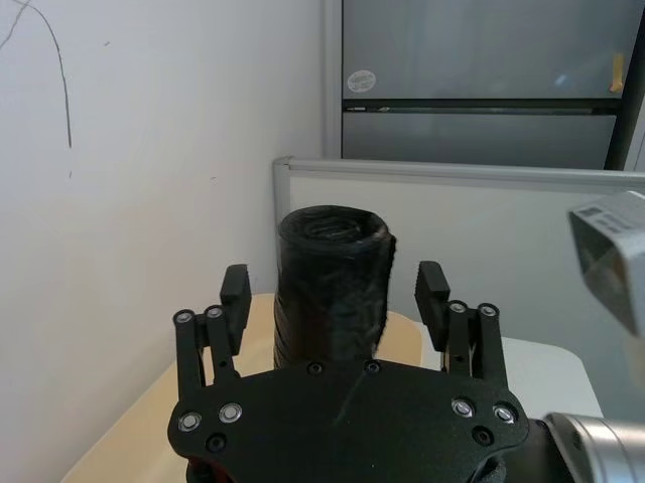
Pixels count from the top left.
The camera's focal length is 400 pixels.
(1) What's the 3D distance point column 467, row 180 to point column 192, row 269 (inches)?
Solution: 17.8 inches
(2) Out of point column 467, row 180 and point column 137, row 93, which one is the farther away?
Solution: point column 467, row 180
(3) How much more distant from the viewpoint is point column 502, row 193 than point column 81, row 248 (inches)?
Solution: 10.6 inches
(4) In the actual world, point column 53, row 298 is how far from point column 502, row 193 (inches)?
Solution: 24.6 inches
